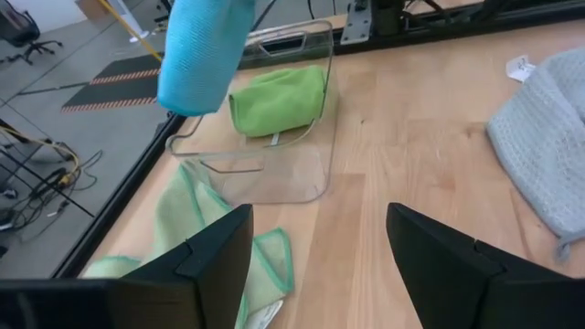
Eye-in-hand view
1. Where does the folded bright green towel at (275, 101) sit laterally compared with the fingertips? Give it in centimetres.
Left by 3.9 centimetres.
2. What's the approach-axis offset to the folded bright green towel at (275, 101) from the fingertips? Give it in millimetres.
About 335 millimetres.
